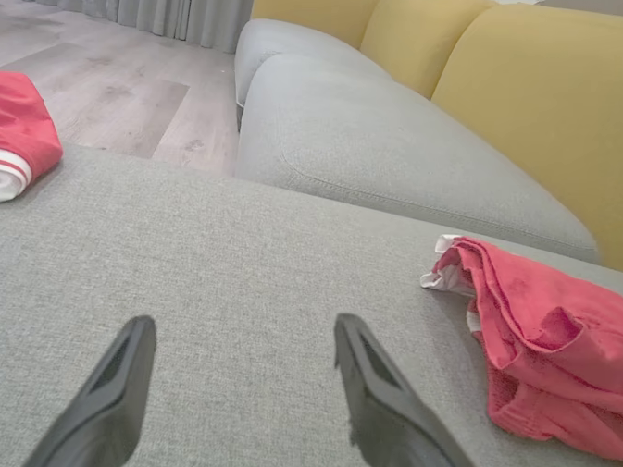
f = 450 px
**Question:** Please tell me the depth of point [112, 87] as seen from the camera. Report lengths in centimeters. Round it.
**Answer:** ~189 centimetres.

**Question:** Measure point [340, 76] to point [132, 128], straight line. Report lengths in centimeters. Round it.
**Answer:** ~76 centimetres.

**Question:** Estimate the real-world distance between point [112, 87] and point [510, 110]. Report lengths in centimeters. Round it.
**Answer:** ~151 centimetres.

**Question:** what depth is point [82, 11] at
Report lengths in centimeters. Round it.
**Answer:** ~328 centimetres.

**Question:** From this vantage point, how far off is point [328, 70], in centimeters? Round it.
**Answer:** ~129 centimetres.

**Question:** Given point [510, 110] and point [132, 128], return the one farther from the camera.
**Answer:** Point [132, 128].

